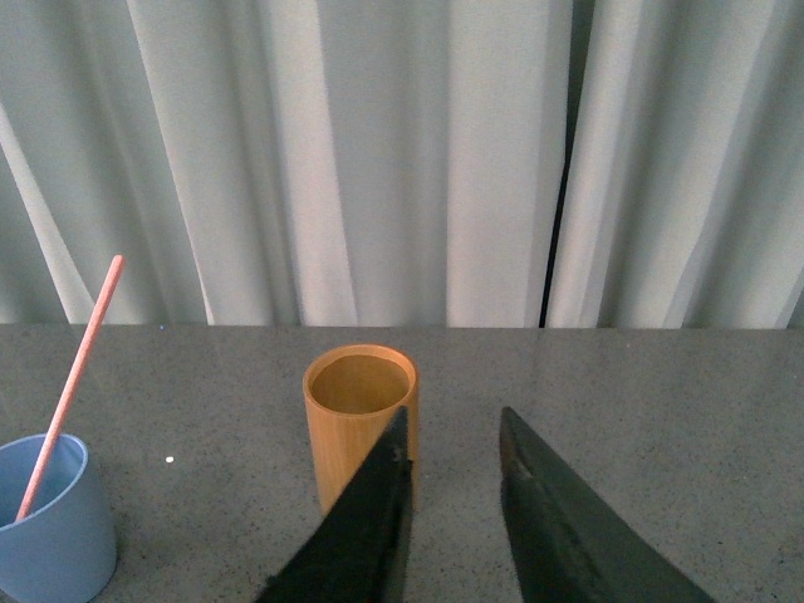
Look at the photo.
- Find which of the pinkish chopstick located at (116, 269) and the blue cup located at (59, 552) is closer to the robot's fingertips.
= pinkish chopstick
